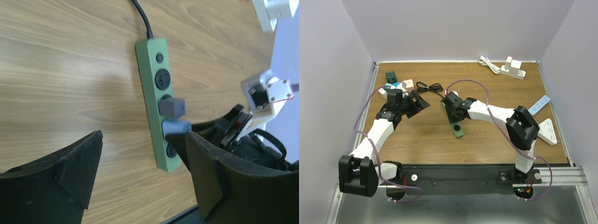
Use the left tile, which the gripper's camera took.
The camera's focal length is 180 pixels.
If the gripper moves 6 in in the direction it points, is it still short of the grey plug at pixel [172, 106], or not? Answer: No
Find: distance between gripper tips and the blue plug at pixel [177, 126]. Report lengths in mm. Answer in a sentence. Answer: The blue plug at pixel [177, 126] lies roughly 153 mm from the fingertips.
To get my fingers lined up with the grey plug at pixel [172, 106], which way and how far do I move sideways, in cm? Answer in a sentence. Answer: The left-right offset of the grey plug at pixel [172, 106] with respect to the end effector is 3.9 cm to the right.
